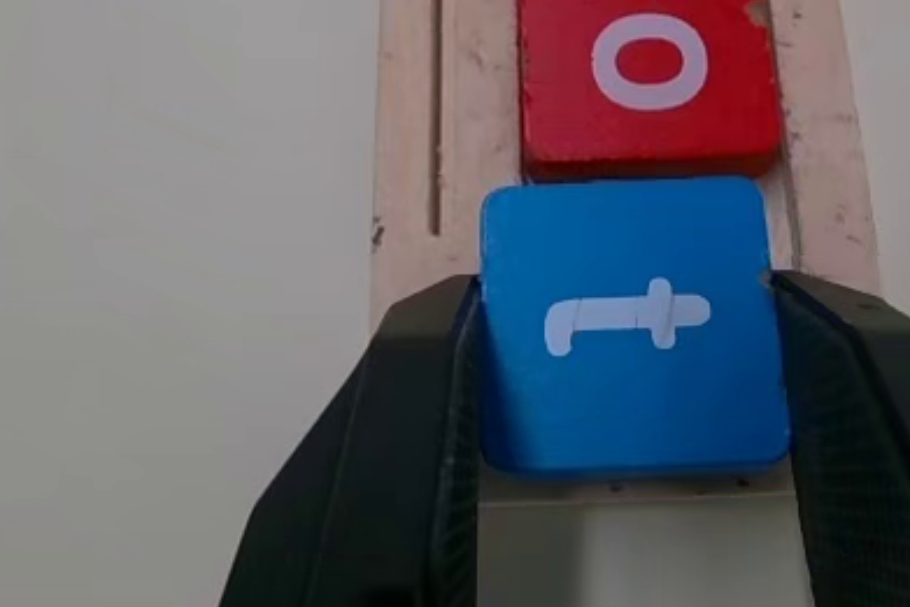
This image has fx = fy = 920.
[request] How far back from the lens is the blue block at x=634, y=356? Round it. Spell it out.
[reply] Nine centimetres
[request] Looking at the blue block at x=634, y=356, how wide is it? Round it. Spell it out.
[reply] Three centimetres
